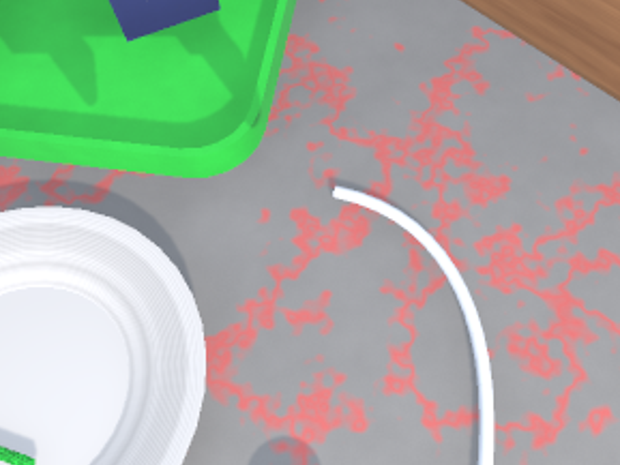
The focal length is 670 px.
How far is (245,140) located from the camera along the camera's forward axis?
1.236ft

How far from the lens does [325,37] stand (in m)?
0.427

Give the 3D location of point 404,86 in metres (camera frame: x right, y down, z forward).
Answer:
(0.058, -0.089, 0.406)

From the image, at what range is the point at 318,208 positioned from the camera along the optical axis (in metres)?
0.373

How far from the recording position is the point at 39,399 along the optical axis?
33.2 cm

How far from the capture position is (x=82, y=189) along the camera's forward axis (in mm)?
389

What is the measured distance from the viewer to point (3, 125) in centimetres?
40.9

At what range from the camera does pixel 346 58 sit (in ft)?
1.373

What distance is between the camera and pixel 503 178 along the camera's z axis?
0.373 metres
